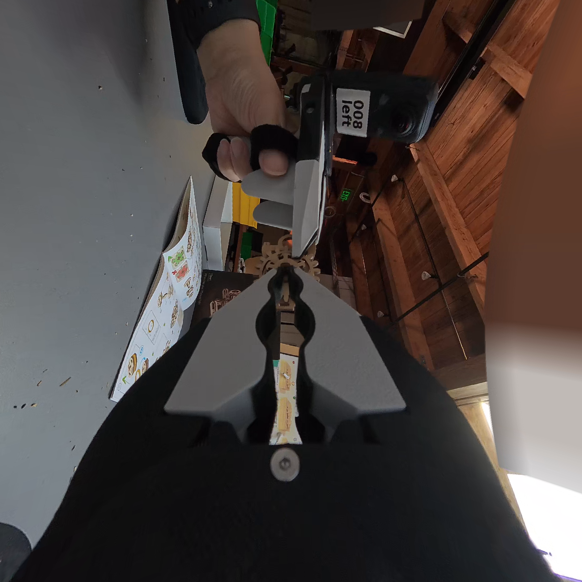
[INFO] depth of the dark box at (223,293): 0.516 metres.
[INFO] depth of the gear at (274,259): 0.166 metres.
[INFO] depth of the surface at (103,361): 0.187 metres.
[INFO] depth of the surface at (203,343): 0.084 metres.
[INFO] depth of the instruction booklet at (172,299): 0.324 metres.
[INFO] depth of the surface at (137,314): 0.240 metres.
[INFO] depth separation the surface at (88,361) to the surface at (481,155): 2.940 metres.
[INFO] the surface at (441,271) depth value: 3.494 metres.
